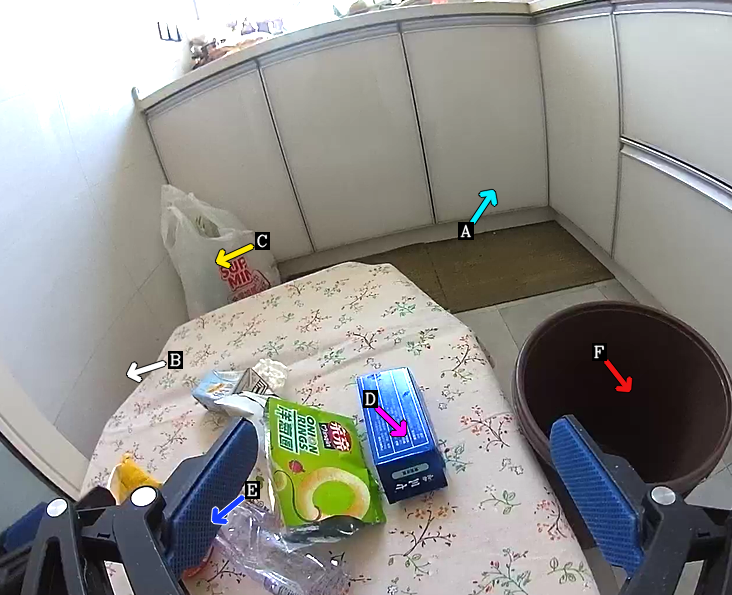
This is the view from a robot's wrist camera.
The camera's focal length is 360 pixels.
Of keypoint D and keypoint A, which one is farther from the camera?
keypoint A

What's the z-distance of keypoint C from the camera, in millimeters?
950 millimetres

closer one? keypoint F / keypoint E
keypoint E

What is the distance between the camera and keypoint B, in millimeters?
712 millimetres

